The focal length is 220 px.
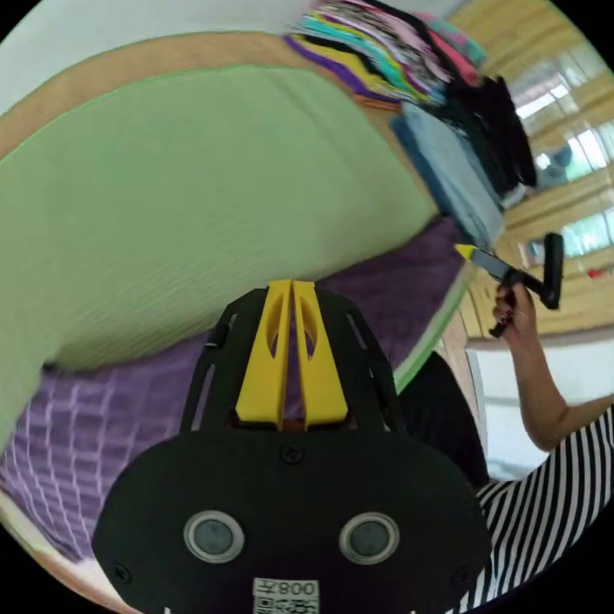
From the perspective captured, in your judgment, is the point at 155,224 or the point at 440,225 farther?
the point at 440,225

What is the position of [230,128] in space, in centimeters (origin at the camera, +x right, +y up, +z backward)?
(-11.4, 26.8, -24.5)

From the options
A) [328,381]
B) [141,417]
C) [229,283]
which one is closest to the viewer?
[328,381]

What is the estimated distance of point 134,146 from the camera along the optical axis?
181 mm

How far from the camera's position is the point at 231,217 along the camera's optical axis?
0.239 metres

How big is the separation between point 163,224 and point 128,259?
5.7cm

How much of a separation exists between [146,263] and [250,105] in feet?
1.040

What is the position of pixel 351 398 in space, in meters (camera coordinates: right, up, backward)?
(0.015, -0.031, -0.069)

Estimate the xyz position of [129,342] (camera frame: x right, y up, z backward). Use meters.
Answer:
(-0.186, -0.041, -0.180)

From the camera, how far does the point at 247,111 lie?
25.8 centimetres

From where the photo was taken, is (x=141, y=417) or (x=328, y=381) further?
(x=141, y=417)

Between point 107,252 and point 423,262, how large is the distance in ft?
1.515

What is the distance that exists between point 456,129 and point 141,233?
0.934 m

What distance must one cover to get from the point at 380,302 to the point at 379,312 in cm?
1.5

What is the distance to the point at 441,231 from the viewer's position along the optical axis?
0.384 m

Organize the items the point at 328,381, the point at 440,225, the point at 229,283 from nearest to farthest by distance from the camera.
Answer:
the point at 328,381 → the point at 229,283 → the point at 440,225

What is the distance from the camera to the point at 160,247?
20.1cm

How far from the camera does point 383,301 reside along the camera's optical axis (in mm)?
296

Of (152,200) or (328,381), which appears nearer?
(328,381)

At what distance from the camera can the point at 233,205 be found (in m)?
0.241

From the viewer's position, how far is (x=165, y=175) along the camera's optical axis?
204 mm

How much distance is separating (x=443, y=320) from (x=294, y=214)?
13.33 inches

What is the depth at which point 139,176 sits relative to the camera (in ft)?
0.615
